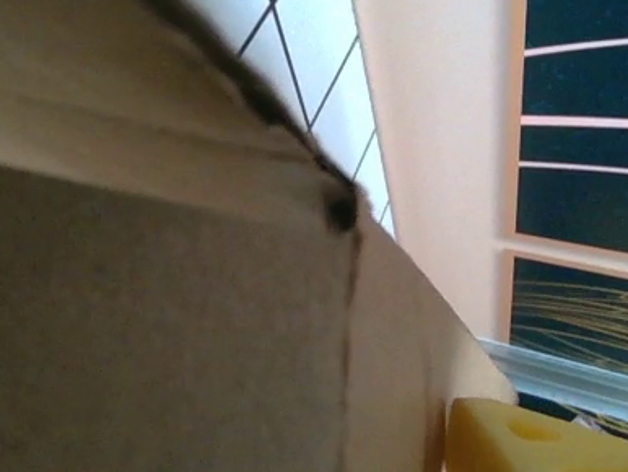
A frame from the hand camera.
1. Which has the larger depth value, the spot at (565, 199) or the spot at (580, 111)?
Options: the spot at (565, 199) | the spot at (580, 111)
the spot at (565, 199)
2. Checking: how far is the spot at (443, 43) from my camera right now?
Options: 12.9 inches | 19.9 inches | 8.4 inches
19.9 inches
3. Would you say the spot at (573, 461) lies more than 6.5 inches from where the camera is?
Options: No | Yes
No
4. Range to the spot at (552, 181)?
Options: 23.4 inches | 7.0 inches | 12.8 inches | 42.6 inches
23.4 inches
